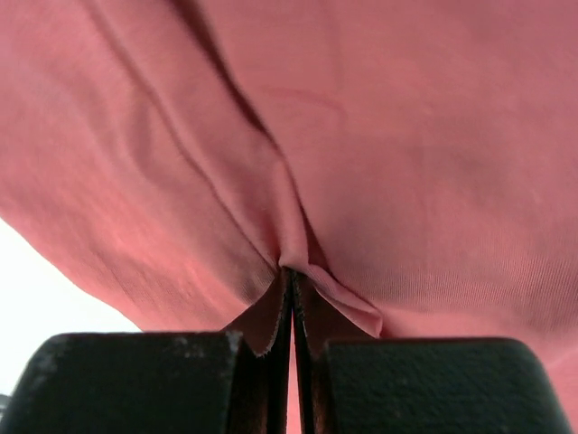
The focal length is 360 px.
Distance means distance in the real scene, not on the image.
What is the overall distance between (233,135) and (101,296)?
11.7 centimetres

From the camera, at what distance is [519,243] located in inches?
4.22

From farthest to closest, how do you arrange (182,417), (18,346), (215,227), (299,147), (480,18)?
(18,346) > (215,227) > (299,147) > (480,18) > (182,417)

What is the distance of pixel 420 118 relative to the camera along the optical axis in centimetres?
9.8

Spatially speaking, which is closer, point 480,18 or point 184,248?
point 480,18

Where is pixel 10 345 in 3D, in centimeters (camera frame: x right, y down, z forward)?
(-19.7, 8.5, 24.2)

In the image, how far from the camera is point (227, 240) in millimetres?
136

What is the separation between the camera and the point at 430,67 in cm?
9.0

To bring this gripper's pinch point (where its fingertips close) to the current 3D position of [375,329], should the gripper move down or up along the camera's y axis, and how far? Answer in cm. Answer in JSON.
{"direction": "down", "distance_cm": 2.4}

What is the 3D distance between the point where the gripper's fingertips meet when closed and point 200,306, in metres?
0.049

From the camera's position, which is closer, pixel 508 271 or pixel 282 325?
pixel 282 325

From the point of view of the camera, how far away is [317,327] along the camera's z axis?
0.276 feet

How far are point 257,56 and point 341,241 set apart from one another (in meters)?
0.064

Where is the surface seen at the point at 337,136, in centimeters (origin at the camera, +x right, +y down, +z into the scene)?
(1.2, -2.6, 10.7)

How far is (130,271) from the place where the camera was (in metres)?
0.161

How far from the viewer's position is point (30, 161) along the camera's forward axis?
0.138 metres

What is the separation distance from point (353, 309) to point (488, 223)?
5.8cm

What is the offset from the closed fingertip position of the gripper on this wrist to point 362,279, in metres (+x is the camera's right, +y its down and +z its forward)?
(0.025, 0.003, -0.020)

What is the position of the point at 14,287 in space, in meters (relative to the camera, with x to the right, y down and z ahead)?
(-0.157, 0.036, 0.196)

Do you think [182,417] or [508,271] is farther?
[508,271]

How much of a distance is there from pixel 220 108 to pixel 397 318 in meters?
0.099

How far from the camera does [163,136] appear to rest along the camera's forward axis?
11.9 centimetres

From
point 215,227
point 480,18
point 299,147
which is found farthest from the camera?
point 215,227

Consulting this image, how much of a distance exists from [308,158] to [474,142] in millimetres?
48

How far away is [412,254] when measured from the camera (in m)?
0.119

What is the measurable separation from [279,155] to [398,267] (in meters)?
0.055

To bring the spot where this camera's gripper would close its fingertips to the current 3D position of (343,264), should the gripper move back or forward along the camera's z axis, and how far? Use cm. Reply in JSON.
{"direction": "back", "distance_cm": 2.2}
